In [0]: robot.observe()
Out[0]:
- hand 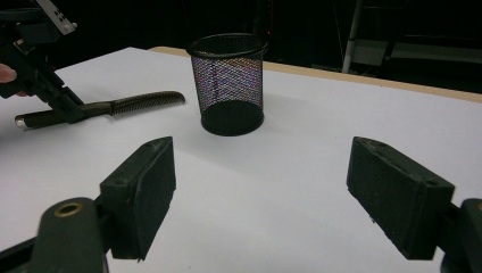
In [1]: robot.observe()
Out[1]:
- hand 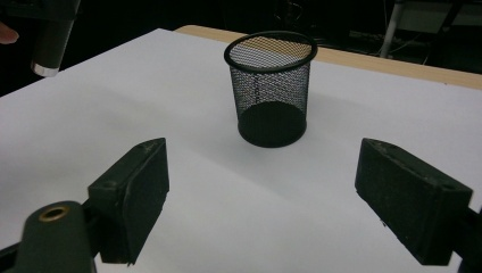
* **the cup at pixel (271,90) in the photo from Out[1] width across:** 7.3 cm
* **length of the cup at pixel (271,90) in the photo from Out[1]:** 12.7 cm
